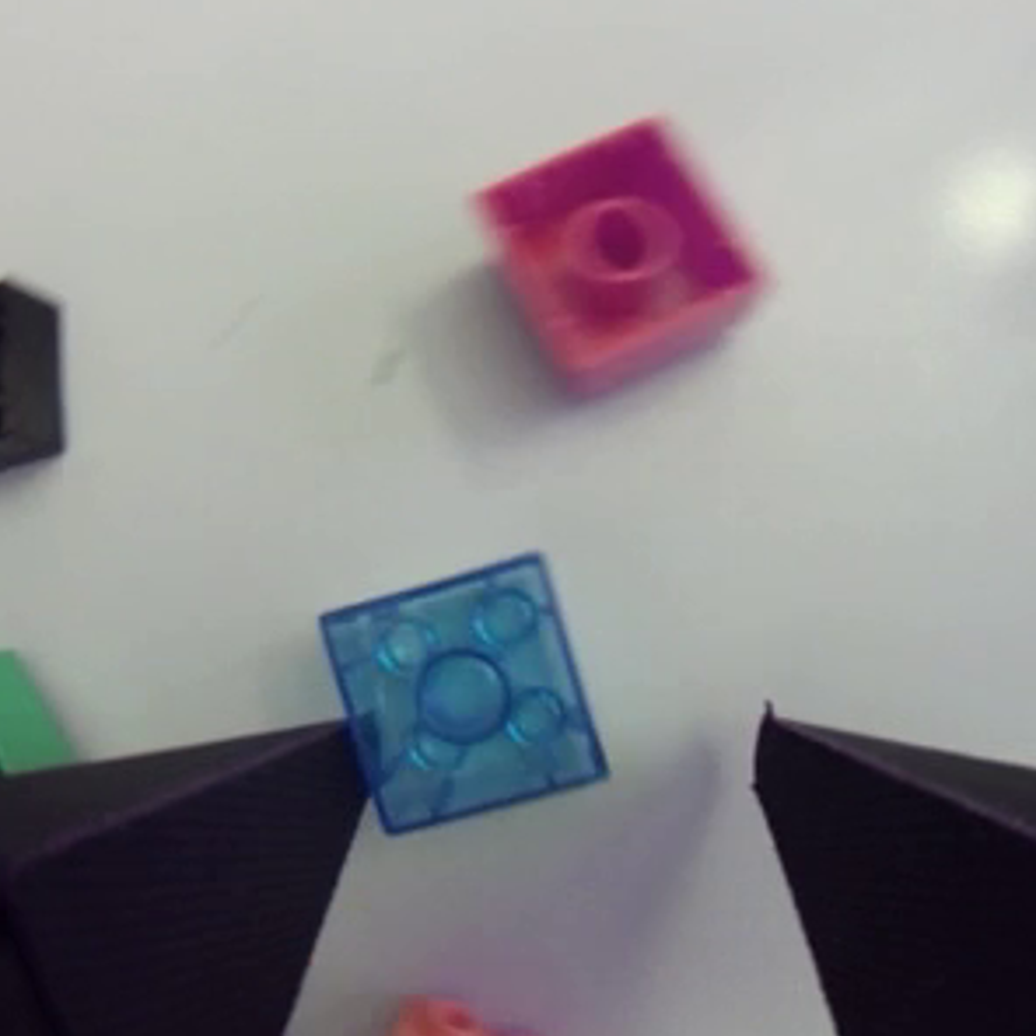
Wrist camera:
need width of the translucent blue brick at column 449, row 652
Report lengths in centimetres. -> 3.1 cm
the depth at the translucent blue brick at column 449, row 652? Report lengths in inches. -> 4.2 in
